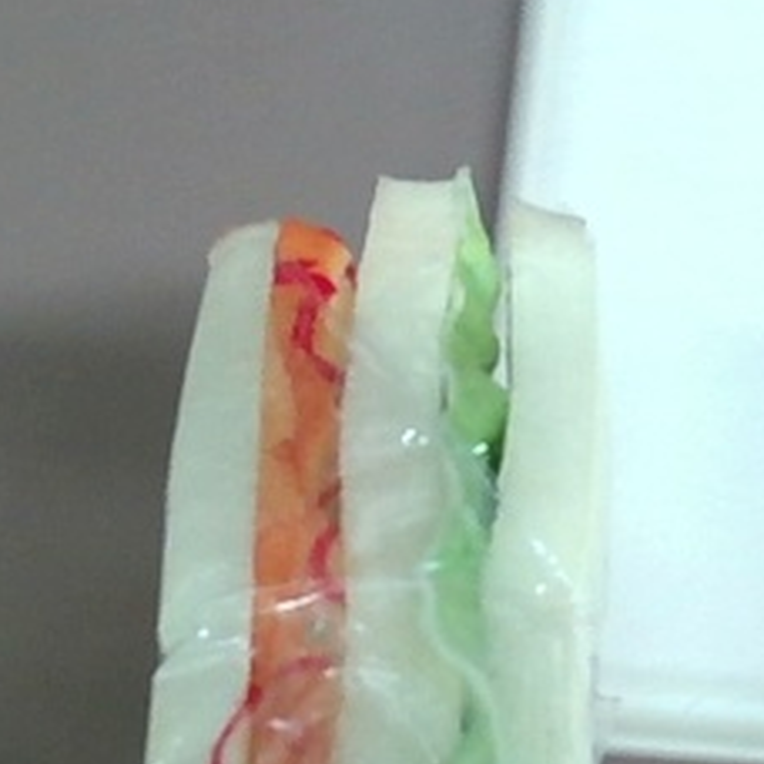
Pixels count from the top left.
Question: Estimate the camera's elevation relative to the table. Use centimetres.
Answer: ~32.3 cm

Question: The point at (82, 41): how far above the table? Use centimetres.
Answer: ~0.0 cm

